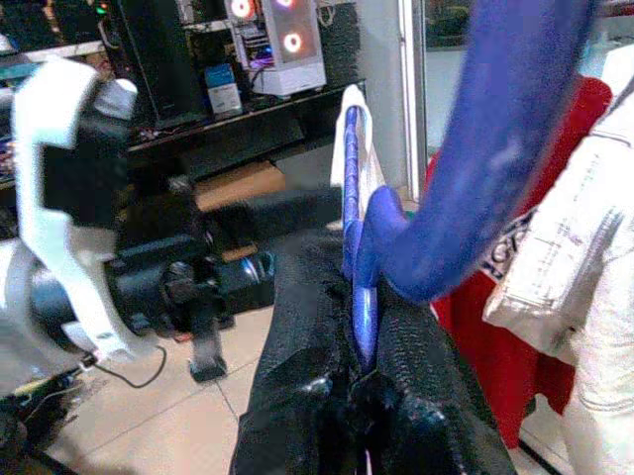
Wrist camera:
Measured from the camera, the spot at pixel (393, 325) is 2.5 in away.
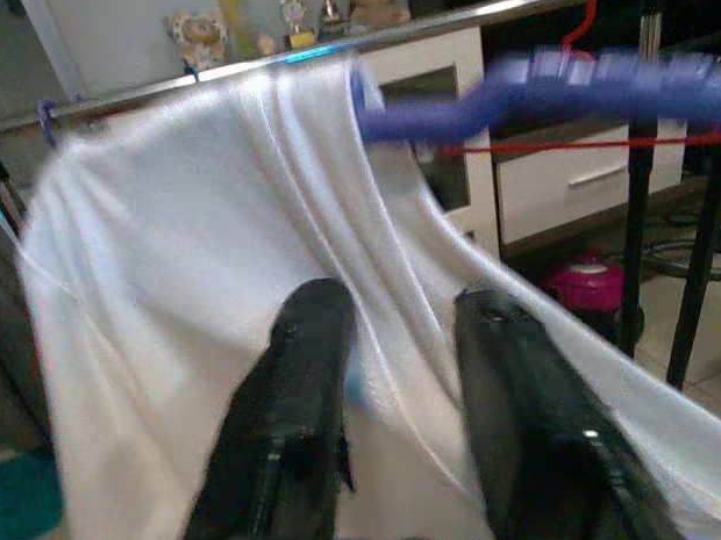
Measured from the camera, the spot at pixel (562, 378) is 2.7 in away.
